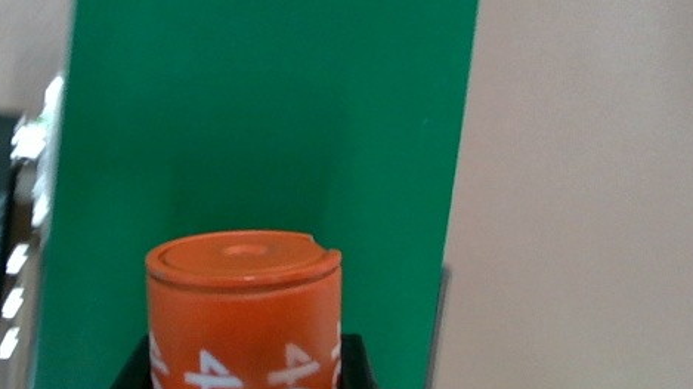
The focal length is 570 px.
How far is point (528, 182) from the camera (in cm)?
33.3
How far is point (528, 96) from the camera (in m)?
0.33
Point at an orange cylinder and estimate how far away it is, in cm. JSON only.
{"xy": [243, 300], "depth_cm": 11.2}
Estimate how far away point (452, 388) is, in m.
0.33
